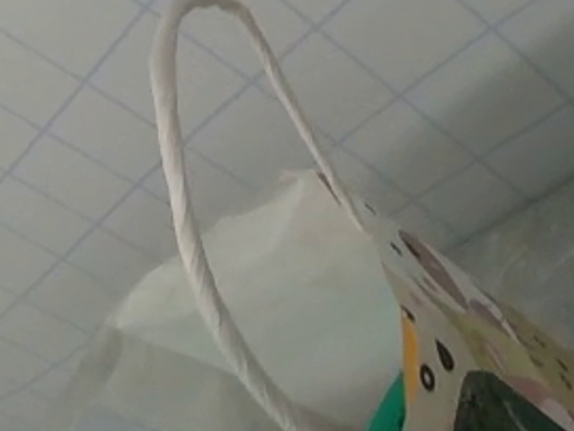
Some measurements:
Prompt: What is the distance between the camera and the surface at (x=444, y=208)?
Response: approximately 617 millimeters

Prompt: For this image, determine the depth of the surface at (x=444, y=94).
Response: approximately 537 millimeters

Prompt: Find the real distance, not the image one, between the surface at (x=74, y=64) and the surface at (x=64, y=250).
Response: approximately 207 millimeters

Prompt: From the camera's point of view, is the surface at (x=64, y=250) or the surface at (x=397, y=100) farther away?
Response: the surface at (x=64, y=250)

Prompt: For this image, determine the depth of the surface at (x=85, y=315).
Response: approximately 768 millimeters

